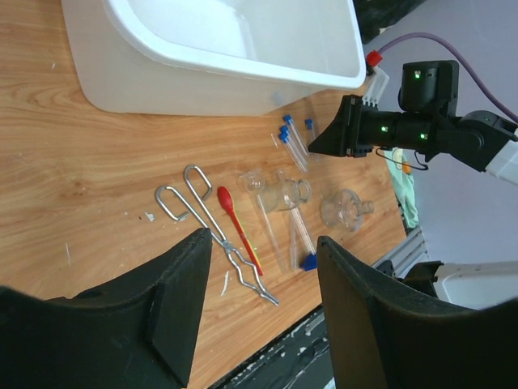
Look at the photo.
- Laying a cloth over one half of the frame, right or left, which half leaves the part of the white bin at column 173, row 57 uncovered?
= right
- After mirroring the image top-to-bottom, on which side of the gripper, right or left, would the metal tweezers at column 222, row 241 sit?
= left
